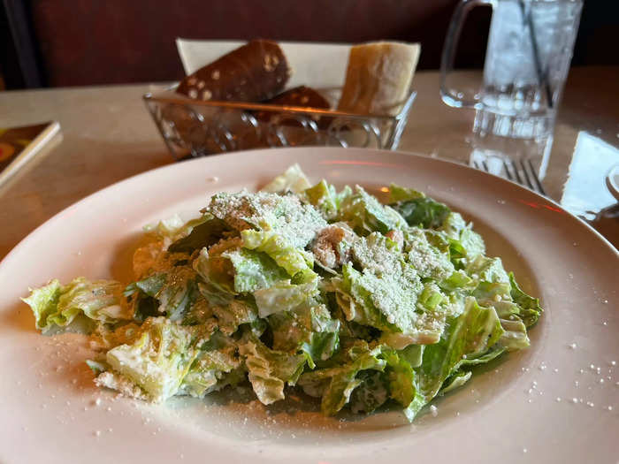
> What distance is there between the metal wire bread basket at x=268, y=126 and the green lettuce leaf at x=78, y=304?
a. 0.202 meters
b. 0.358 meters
a
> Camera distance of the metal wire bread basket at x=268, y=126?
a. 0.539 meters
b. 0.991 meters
a
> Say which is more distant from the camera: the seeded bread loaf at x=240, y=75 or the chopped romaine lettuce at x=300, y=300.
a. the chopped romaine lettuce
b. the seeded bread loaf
b
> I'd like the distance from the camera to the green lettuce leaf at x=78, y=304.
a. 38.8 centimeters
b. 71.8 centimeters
a
